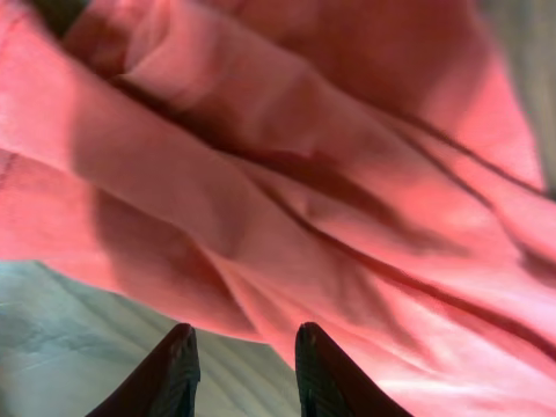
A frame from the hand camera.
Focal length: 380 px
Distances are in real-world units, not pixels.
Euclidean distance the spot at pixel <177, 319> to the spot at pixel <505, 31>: 17 centimetres
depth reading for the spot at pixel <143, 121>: 11 centimetres
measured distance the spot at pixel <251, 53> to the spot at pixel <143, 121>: 4 centimetres
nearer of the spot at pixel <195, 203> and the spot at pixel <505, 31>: the spot at pixel <195, 203>
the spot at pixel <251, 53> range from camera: 11 centimetres
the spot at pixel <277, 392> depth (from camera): 19 centimetres
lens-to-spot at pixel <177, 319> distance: 14 centimetres
